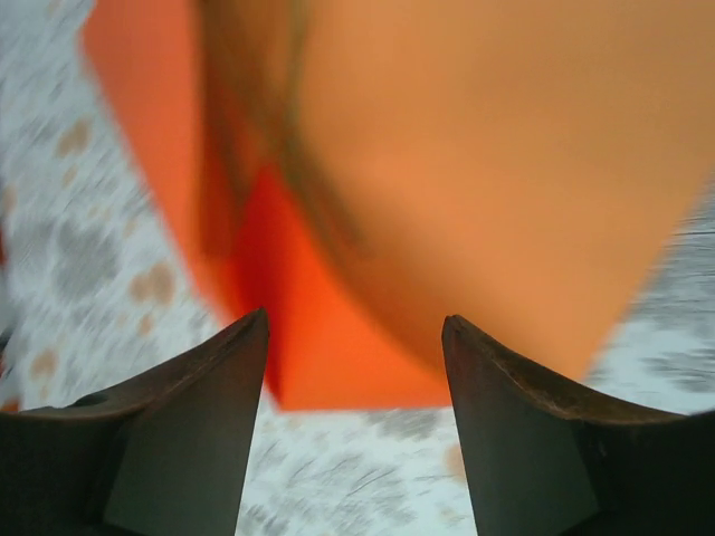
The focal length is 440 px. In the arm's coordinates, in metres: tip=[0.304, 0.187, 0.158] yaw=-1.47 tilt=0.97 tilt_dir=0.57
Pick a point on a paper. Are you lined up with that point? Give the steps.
Paper: at (503, 166)
Spot straight below the gripper: (487, 289)
Offset right in the image ~ 0.008 m
Offset up in the image ~ 0.074 m
Image right, in the arm's axes = (cos(yaw), sin(yaw)) = (cos(-1.47), sin(-1.47)) = (0.101, -0.995)
Image up, in the arm's axes = (-sin(yaw), cos(yaw)) = (0.995, 0.101)
Move = offset right * image right + offset up * image up = 0.008 * (0.101, -0.995) + 0.074 * (0.995, 0.101) = (0.074, 0.000) m
Goal = tip + move = (0.304, 0.187) + (0.074, 0.000) = (0.378, 0.187) m
Length of the move = sqrt(0.074**2 + 0.000**2) = 0.074 m
Lined up (within 0.02 m)? 0.074 >= 0.02, so no
